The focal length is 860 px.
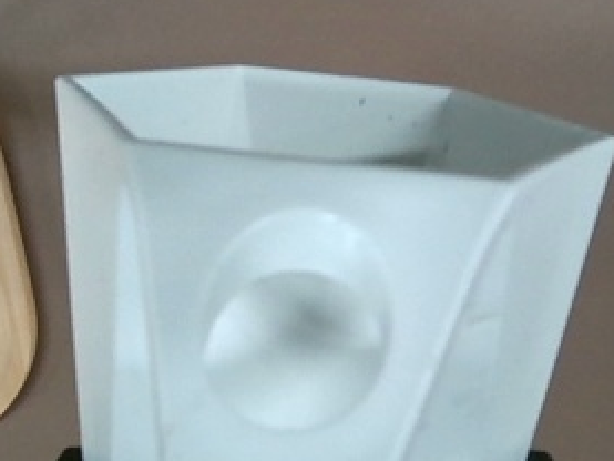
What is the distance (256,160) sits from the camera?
0.316 feet

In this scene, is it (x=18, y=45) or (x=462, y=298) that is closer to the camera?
(x=462, y=298)

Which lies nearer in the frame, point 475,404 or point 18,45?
point 475,404

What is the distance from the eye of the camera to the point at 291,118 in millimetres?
172

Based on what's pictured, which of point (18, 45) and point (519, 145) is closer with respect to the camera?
point (519, 145)

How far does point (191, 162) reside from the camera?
9.7cm

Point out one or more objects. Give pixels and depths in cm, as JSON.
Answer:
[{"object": "cup", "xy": [304, 295], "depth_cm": 10.2}]

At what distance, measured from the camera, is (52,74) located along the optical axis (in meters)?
0.43

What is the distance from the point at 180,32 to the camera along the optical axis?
0.43 metres

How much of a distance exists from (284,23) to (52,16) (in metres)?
0.12

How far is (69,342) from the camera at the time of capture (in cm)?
46.4

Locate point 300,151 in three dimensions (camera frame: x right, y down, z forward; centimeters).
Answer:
(-0.1, -1.6, 17.2)

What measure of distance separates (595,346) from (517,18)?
0.609 ft

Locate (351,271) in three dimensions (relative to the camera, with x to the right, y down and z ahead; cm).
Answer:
(0.5, 0.5, 10.0)

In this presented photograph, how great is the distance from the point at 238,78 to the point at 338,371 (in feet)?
0.27

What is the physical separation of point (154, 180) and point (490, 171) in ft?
0.24

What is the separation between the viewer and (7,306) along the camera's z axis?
44.9 cm

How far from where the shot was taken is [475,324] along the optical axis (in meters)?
0.10
